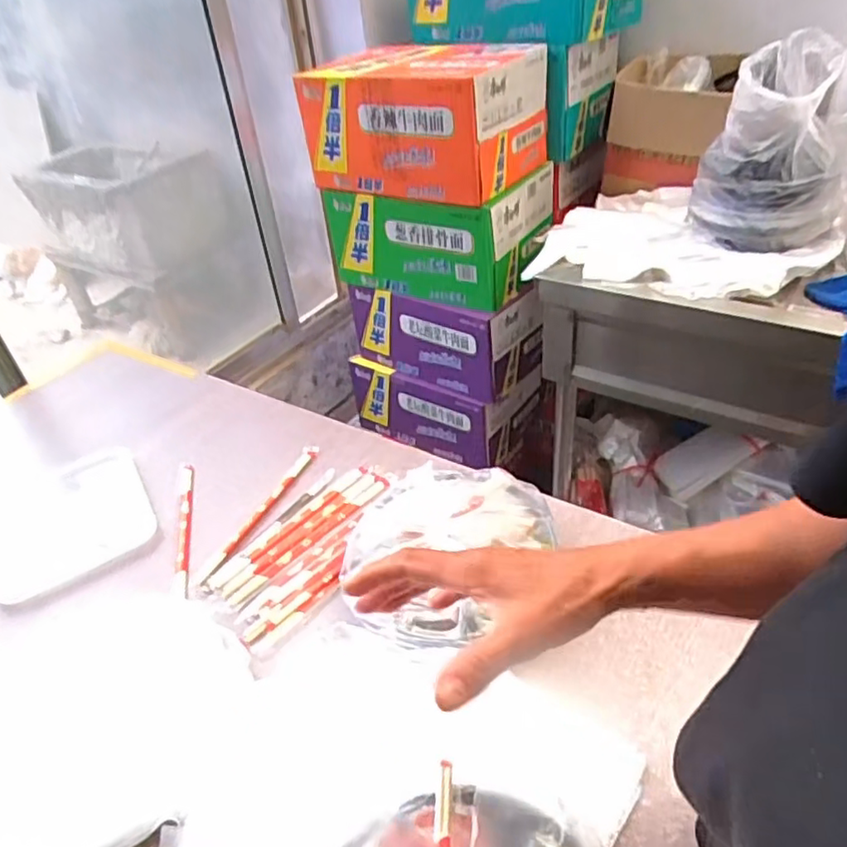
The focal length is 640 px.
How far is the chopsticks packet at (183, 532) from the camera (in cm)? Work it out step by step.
Endpoints: (187, 464), (180, 598)
Actual size: about 16.6 cm
Apparent size = sqrt((187 - 180)^2 + (598 - 464)^2) = 134 px
Distance = focal length * actual size / apparent size = 640 * 16.6 / 134 = 79.3 cm
